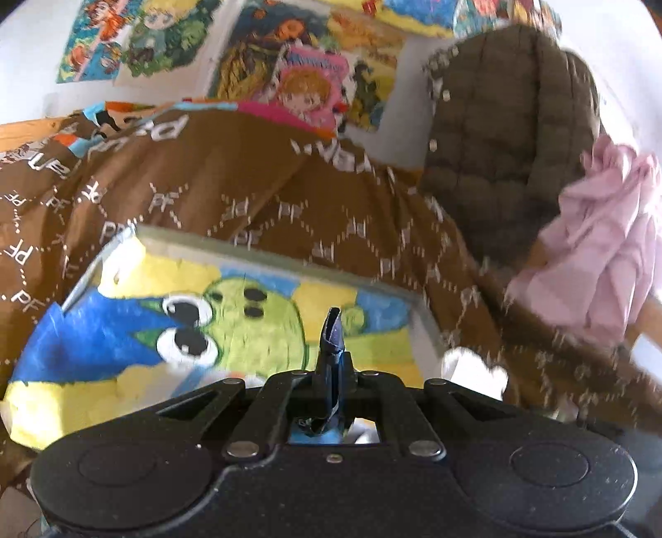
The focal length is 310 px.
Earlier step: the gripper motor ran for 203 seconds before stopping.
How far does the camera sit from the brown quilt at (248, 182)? 38.0 centimeters
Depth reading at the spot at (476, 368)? 18.8 centimeters
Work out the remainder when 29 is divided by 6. The remainder is 5.
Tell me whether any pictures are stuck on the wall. Yes, several are.
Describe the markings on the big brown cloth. White lettering and dotted lines
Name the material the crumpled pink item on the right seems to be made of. Fabric
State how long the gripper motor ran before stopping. 203 seconds
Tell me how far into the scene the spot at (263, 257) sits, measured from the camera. 32.0 centimeters
